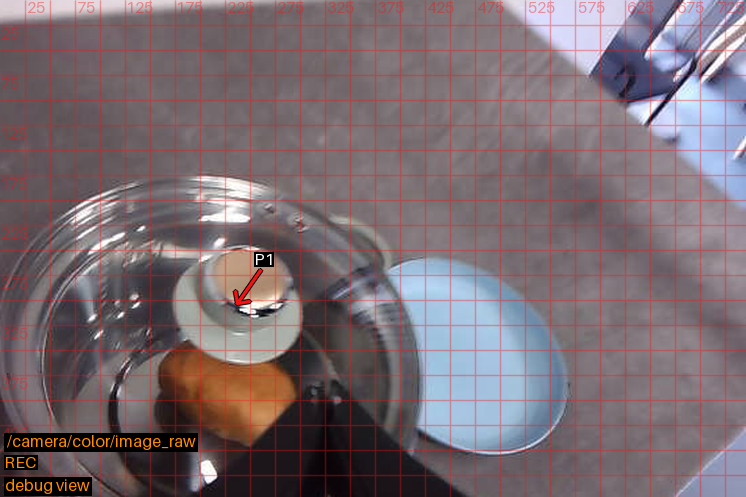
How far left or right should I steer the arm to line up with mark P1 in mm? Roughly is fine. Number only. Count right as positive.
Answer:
-45
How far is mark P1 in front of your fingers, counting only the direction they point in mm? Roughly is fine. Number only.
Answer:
172
